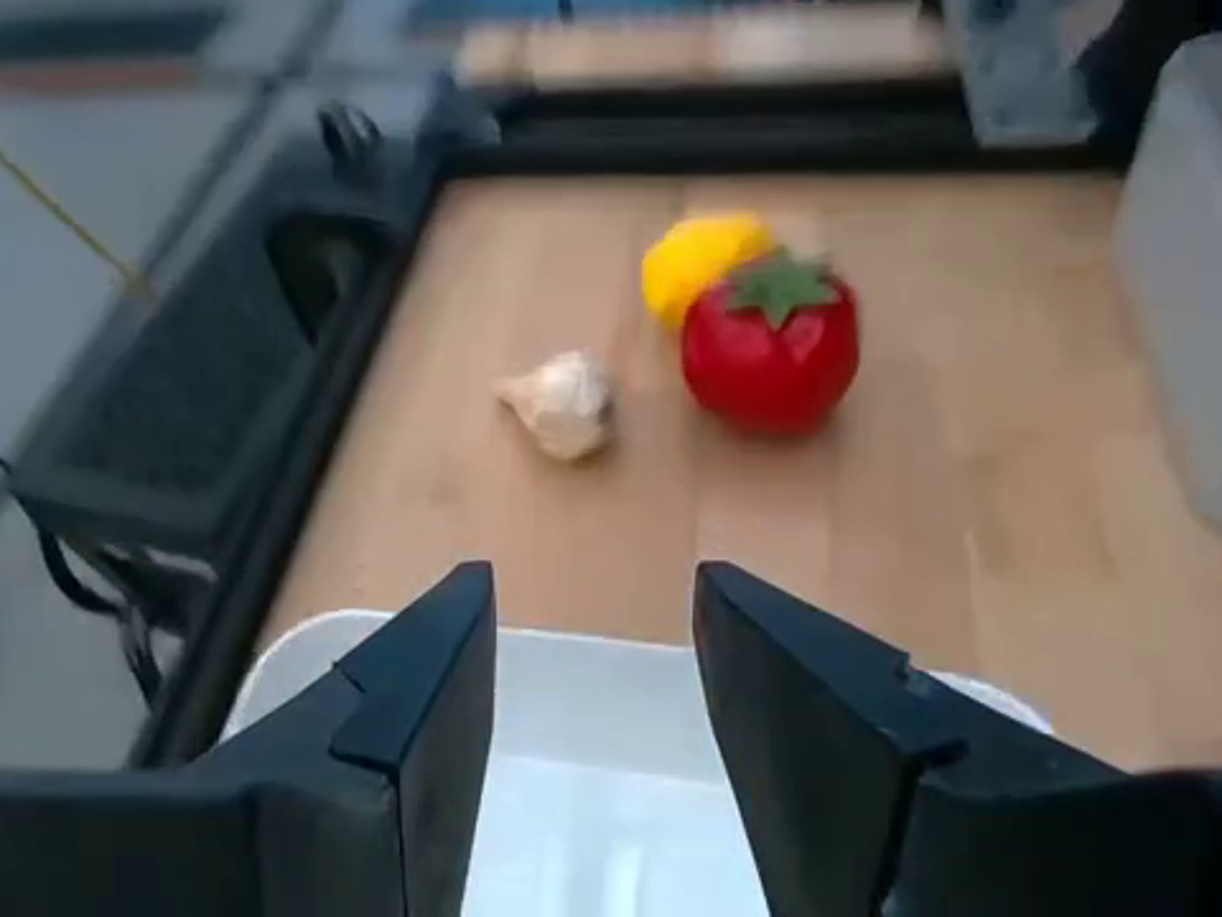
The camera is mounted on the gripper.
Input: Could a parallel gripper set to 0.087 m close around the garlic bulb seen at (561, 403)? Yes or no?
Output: yes
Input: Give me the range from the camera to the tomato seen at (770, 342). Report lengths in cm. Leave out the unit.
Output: 29.6
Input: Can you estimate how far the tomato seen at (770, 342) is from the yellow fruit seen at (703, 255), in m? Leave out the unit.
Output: 0.054
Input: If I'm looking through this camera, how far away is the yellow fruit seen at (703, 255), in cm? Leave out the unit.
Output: 32.9
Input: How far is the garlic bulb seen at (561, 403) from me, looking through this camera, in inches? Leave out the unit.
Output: 13.0
